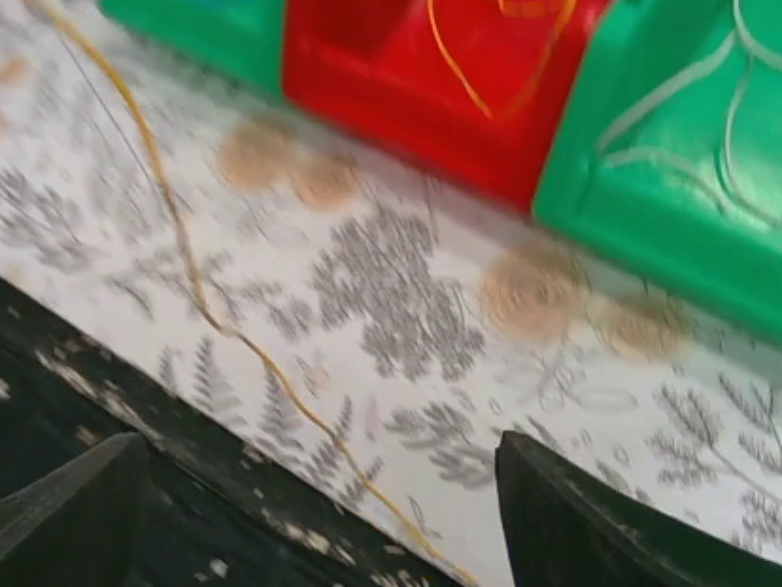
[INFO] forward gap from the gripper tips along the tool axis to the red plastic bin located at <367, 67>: 18.9 cm
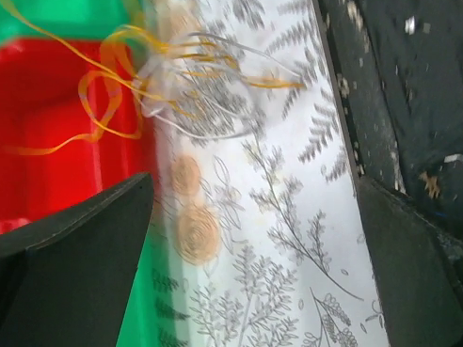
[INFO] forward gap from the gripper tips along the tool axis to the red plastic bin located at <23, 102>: 14.1 cm
